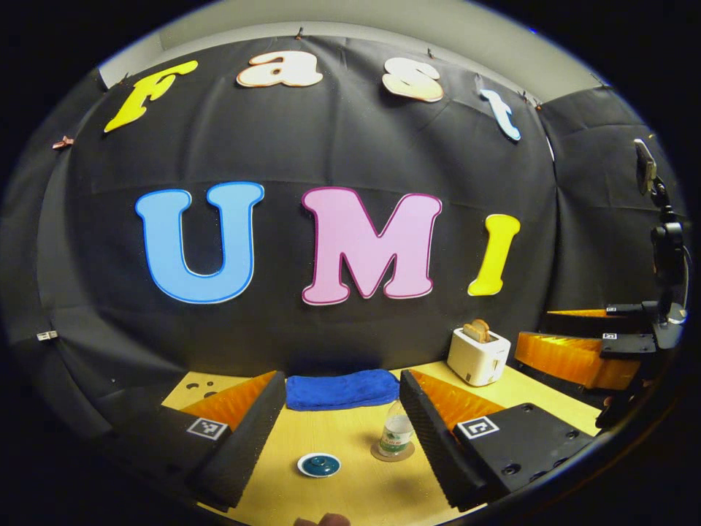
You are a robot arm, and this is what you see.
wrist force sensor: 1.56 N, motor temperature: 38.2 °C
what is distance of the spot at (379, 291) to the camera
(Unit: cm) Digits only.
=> 57
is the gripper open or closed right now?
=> it's open, with a wide gap between the two fingers.
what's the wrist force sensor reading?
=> 1.56 N
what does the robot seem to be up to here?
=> some kind of tabletop manipulation, maybe a breakfast setup
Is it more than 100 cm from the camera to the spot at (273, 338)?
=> No.
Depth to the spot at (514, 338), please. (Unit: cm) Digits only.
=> 69
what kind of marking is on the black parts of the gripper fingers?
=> there are square black and white tags that look like fiducial markers.
